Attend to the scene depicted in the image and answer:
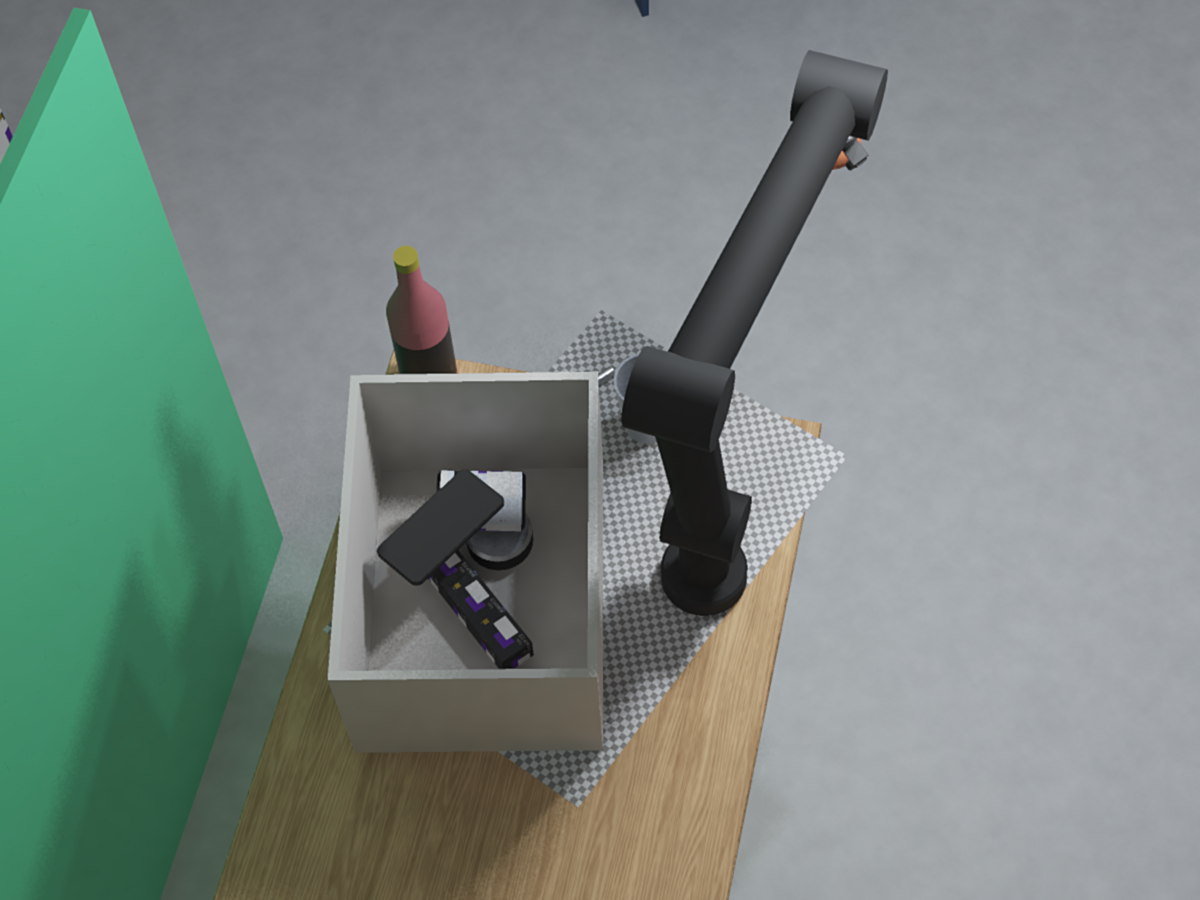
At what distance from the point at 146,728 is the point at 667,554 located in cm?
85.3

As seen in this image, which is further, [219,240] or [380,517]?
[219,240]

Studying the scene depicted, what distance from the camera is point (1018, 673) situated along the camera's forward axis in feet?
10.407

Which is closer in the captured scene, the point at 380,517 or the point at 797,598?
the point at 380,517

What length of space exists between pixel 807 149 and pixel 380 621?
2.672 ft

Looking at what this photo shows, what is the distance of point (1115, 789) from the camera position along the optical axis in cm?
307.1

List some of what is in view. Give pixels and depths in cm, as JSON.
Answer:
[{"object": "bottle", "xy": [418, 321], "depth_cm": 246.6}]

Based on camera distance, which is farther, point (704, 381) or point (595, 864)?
point (595, 864)

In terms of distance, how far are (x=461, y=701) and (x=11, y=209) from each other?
73.2cm

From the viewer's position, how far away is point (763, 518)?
8.341 ft

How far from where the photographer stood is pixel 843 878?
3.013 m

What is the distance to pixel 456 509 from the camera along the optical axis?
7.928 feet

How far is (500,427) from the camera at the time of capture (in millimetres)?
2495

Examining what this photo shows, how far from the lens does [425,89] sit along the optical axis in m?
3.812

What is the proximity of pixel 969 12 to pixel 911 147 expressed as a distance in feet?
1.172

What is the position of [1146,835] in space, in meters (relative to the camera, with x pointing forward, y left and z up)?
(3.033, -0.835, -0.589)

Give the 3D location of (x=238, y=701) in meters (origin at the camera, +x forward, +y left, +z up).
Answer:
(3.189, 0.581, -0.404)

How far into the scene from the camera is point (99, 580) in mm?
2554
